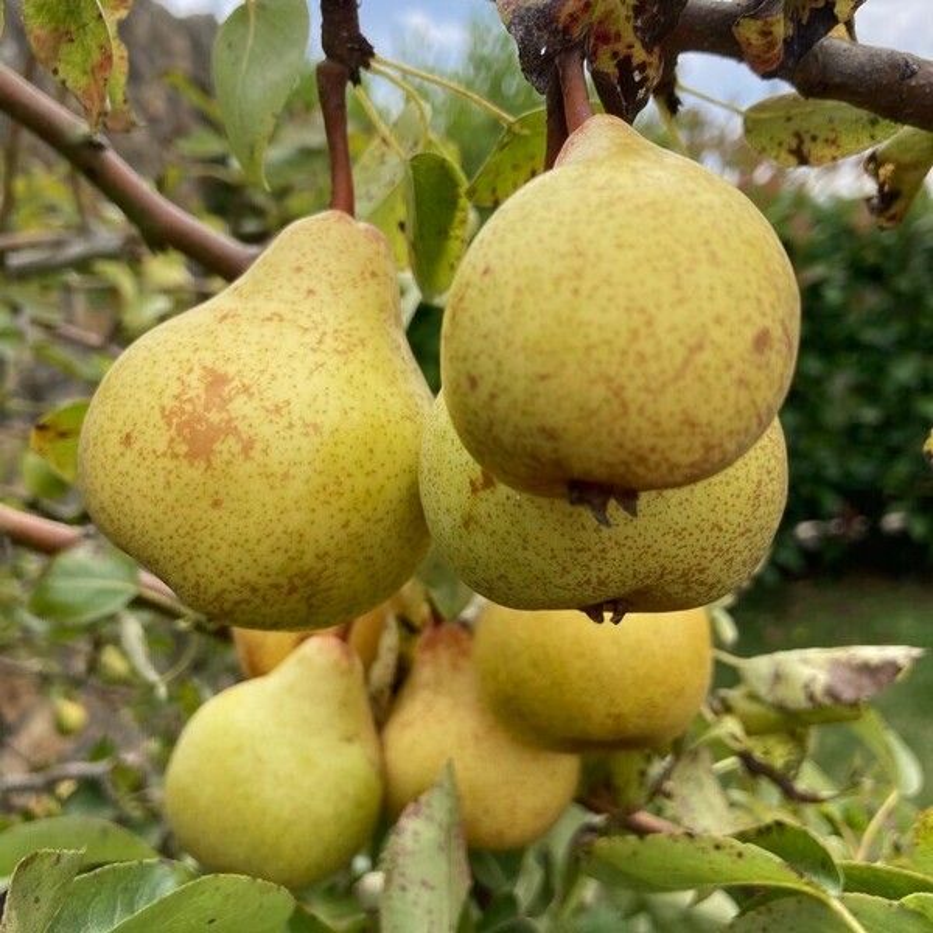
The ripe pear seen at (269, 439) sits 15.6 inches from the camera.
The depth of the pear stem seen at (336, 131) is 18.2 inches.
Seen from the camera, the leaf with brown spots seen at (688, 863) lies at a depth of 17.1 inches.
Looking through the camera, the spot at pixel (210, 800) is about 20.2 inches away.
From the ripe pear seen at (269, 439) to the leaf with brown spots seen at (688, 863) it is 5.5 inches.
